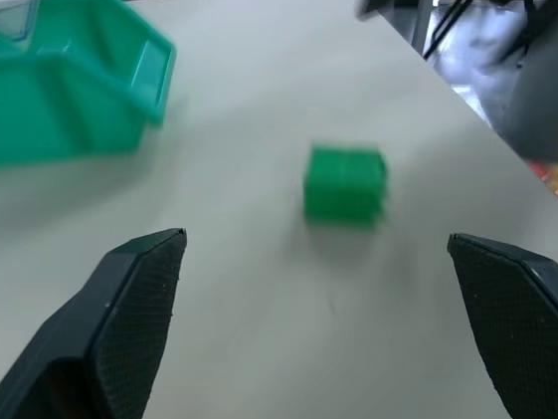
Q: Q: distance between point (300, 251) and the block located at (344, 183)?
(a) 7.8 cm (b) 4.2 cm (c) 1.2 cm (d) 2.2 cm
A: b
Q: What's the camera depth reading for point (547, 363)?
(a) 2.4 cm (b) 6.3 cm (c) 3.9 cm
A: b
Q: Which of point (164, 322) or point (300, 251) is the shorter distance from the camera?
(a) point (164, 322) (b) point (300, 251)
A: a
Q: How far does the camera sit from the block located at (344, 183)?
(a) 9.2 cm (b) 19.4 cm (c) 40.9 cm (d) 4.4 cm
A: b
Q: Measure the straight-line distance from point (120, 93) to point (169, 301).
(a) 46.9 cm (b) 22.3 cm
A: b
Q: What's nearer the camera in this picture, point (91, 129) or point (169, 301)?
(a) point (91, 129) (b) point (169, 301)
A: b
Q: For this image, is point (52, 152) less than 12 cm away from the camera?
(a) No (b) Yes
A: a
